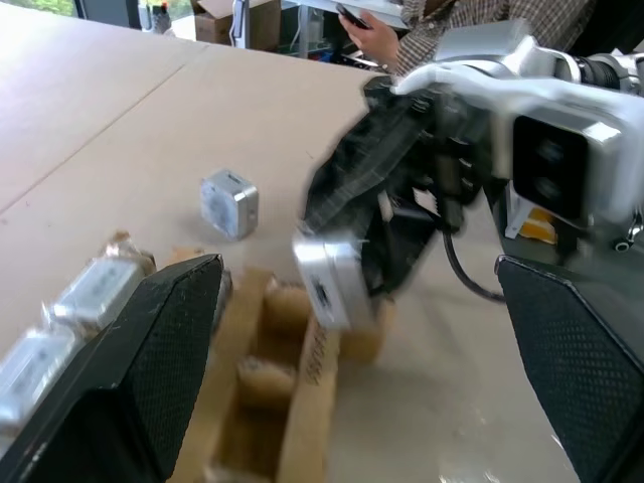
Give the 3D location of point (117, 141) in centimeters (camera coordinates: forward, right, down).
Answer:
(36.6, -19.2, -9.5)

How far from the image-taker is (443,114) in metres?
0.16

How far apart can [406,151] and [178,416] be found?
11.3 centimetres

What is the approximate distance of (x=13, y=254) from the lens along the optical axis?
253 millimetres

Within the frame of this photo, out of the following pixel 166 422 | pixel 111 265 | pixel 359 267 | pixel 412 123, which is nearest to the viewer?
pixel 166 422

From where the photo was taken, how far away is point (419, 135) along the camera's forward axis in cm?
15.3

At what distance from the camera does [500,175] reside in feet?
0.55

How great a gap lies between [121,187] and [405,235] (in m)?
0.25

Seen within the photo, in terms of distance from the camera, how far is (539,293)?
3.29 inches

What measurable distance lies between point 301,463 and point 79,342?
10.9 cm

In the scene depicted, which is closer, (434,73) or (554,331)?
(554,331)

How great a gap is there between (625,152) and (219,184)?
0.23 m

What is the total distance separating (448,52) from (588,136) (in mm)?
103

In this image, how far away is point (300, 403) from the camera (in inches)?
6.87

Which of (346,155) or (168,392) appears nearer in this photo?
(168,392)

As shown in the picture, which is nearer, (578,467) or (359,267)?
(578,467)

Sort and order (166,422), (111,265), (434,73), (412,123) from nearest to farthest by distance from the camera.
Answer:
(166,422), (412,123), (434,73), (111,265)

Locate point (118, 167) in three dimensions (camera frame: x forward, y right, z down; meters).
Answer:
(0.337, -0.175, -0.065)

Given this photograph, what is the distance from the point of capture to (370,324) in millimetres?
146

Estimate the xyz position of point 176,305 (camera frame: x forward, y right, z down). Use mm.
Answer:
(73, -27, 12)

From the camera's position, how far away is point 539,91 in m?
0.15

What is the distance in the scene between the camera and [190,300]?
8.0cm

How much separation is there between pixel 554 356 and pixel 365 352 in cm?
15.6
